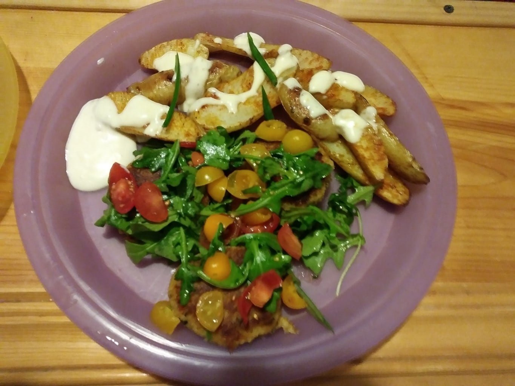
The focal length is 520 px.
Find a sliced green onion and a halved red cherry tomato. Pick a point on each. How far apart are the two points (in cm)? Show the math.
Sliced green onion: at (174, 91), depth ≈ 29.9 cm
Halved red cherry tomato: at (262, 226), depth ≈ 29.4 cm
Difference in the image plane ≈ 9.3 cm
Depth difference = 29.9 - 29.4 = 0.5 cm
Distance = sqrt(difference in the image plane^2 + depth difference^2) = sqrt(9.3^2 + 0.5^2) = 9.3 cm
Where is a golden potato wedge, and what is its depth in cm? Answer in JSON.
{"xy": [269, 52], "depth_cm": 32.1}
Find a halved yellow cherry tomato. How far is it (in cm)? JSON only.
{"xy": [210, 310], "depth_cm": 27.2}
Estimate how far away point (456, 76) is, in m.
0.352
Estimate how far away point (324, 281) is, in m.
0.309
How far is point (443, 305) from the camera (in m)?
0.300
